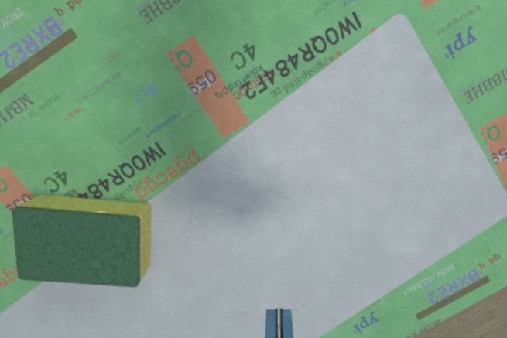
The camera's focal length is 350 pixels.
The horizontal offset in the image from the tool tip to the surface at x=186, y=186 is 76 millimetres left.
The depth of the sponge is 267 millimetres.
The move that takes the tool tip to the surface at x=417, y=164, in its own frame, is 120 millimetres right, 58 millimetres up and 148 millimetres forward.
To center the sponge on the tool axis, the gripper moves 149 millimetres left and 6 millimetres up.
Distance from the fingertips to the surface at x=62, y=260: 195 millimetres.
